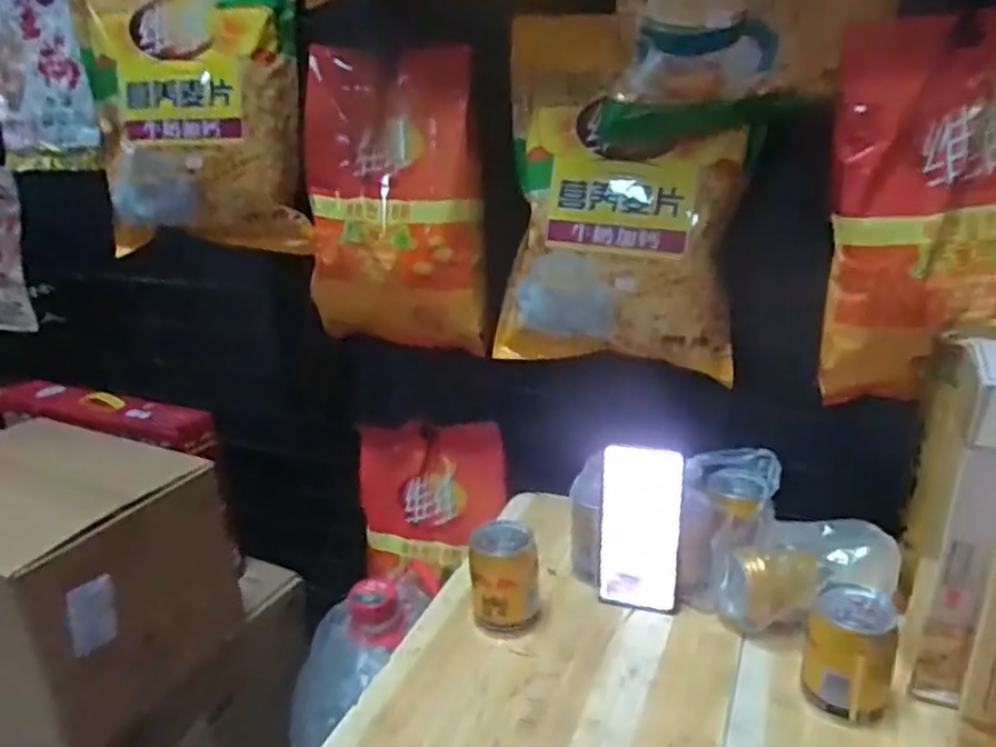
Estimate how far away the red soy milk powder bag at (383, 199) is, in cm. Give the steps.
Edges: (406, 51), (414, 345)
Actual span across the view ~ 35.6 cm
Span in the image = sqrt((414 - 406)**2 + (345 - 51)**2) = 294 px
Focal length ~ 750 px
Depth = focal length * actual span / span in the image = 750 * 35.6 / 294 = 90.8 cm
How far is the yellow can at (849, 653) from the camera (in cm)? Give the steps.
Edges: (849, 583), (850, 721)
Actual span across the view ~ 11.0 cm
Span in the image = sqrt((850 - 849)**2 + (721 - 583)**2) = 138 px
Depth = focal length * actual span / span in the image = 750 * 11.0 / 138 = 59.8 cm
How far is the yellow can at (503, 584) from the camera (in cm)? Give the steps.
Edges: (502, 519), (504, 634)
Actual span across the view ~ 10.8 cm
Span in the image = sqrt((504 - 502)**2 + (634 - 519)**2) = 115 px
Depth = focal length * actual span / span in the image = 750 * 10.8 / 115 = 70.4 cm
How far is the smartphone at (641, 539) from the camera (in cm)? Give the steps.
Edges: (644, 447), (637, 608)
Actual span across the view ~ 15.3 cm
Span in the image = sqrt((644 - 637)**2 + (608 - 447)**2) = 161 px
Depth = focal length * actual span / span in the image = 750 * 15.3 / 161 = 71.3 cm
